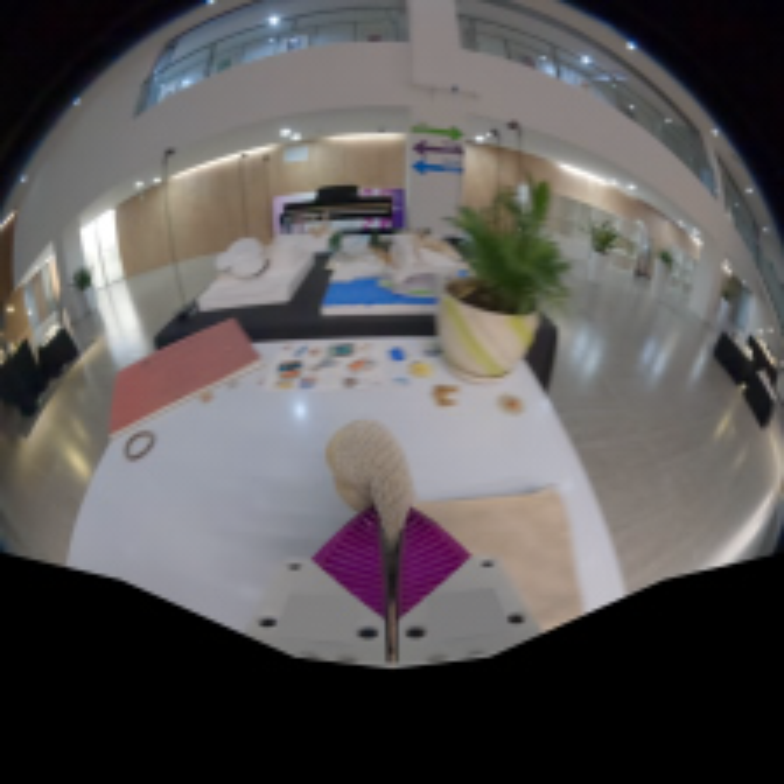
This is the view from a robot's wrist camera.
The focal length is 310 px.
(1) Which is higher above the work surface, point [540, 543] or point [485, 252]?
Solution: point [485, 252]
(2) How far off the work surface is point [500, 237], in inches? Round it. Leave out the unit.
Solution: 10
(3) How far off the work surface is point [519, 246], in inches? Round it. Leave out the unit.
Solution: 10
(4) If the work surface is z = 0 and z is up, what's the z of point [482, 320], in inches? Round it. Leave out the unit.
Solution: 5
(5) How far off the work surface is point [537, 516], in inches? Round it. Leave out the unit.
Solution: 1
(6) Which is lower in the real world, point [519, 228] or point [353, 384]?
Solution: point [353, 384]
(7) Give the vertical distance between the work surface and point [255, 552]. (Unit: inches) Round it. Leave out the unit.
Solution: 0
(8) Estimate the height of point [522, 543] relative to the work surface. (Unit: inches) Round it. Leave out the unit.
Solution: 1
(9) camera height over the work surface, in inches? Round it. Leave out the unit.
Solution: 13
